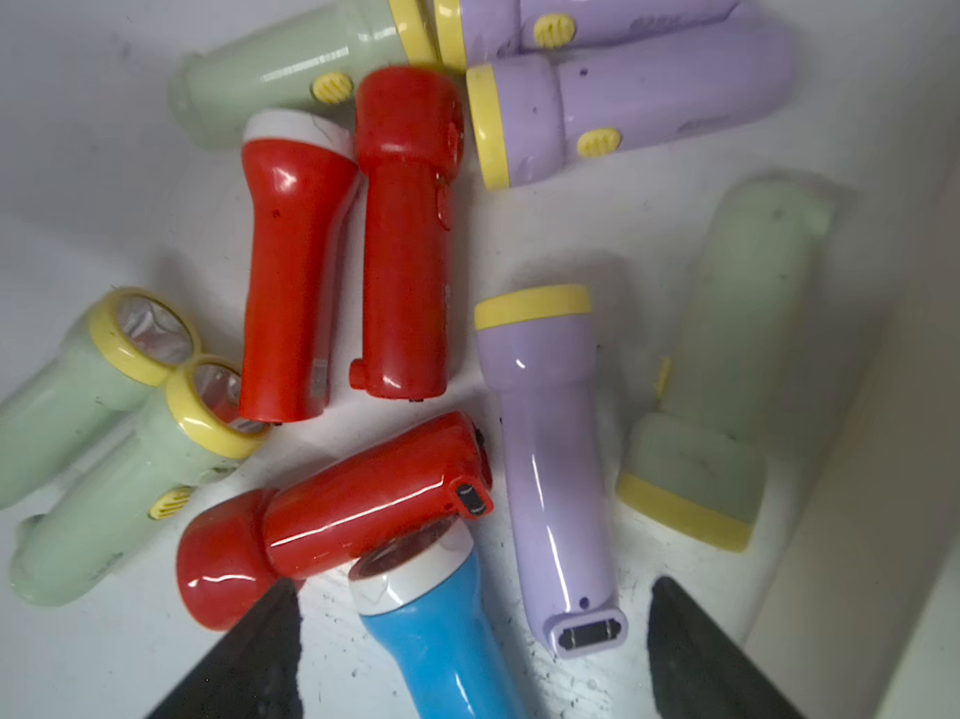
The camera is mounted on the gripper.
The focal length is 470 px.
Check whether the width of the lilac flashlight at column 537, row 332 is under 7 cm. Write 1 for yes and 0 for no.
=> 1
